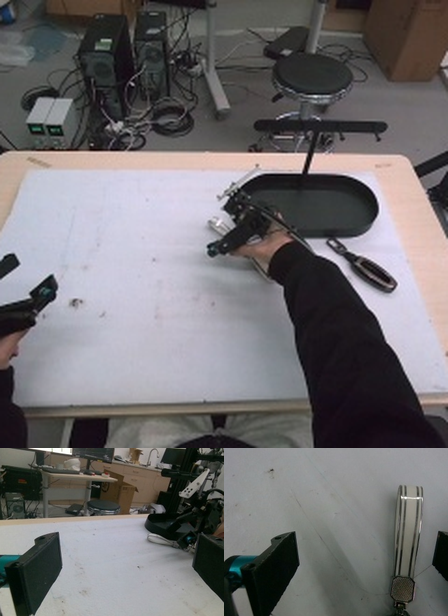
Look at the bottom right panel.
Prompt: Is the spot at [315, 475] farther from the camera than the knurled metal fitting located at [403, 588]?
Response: Yes

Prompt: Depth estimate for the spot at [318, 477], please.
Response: 0.150 m

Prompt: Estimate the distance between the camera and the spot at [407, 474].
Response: 0.133 m

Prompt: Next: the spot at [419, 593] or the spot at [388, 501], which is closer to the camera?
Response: The spot at [419, 593]

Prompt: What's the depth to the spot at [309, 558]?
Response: 0.129 m

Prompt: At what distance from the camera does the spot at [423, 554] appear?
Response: 0.115 m

